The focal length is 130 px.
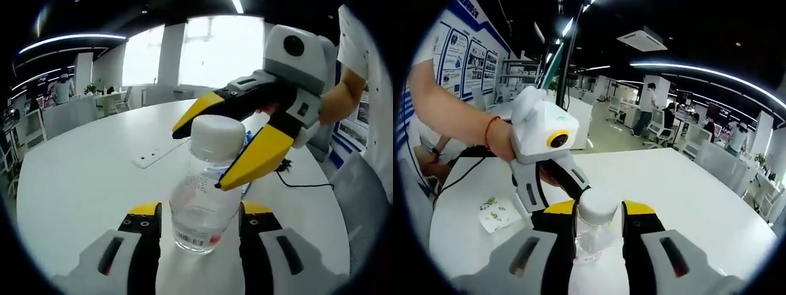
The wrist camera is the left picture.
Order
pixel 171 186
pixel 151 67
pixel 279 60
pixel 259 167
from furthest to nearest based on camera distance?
pixel 151 67, pixel 171 186, pixel 279 60, pixel 259 167

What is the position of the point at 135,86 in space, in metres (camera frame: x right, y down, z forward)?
(-1.925, -1.779, 3.215)

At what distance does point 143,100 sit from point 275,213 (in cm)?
314.1

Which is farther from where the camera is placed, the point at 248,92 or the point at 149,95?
the point at 149,95

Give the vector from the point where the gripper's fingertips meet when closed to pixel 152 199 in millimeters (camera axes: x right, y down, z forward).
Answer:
(-87, 50, 93)

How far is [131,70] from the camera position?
10.393 ft

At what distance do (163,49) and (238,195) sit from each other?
11.639 ft

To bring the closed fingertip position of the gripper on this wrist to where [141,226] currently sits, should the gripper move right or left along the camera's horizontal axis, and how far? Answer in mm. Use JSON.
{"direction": "left", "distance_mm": 36}

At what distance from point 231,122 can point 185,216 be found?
0.073 metres

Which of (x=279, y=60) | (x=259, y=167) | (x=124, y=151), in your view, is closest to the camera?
(x=259, y=167)

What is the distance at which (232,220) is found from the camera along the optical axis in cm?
19.4

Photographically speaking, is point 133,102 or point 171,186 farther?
point 133,102

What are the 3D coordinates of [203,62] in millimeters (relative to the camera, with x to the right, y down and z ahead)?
(63, -1753, 2329)

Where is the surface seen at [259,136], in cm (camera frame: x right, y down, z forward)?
(3.8, -0.6, 7.6)

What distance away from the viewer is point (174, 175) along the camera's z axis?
28.8 cm

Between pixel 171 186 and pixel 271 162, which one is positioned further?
pixel 171 186

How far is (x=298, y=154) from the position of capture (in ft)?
1.512

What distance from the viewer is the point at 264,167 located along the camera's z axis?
0.071 meters

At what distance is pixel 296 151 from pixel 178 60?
2945 mm

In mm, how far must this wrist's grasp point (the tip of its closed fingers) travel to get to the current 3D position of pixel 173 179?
163

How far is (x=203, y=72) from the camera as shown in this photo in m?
2.416

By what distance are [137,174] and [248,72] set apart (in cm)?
254.1

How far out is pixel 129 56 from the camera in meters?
3.003

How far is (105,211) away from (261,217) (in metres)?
0.243

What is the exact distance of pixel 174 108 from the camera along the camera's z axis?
3.131ft

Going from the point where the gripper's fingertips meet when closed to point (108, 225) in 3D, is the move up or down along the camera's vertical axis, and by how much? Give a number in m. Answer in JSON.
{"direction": "down", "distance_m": 0.080}

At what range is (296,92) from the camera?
0.095 metres
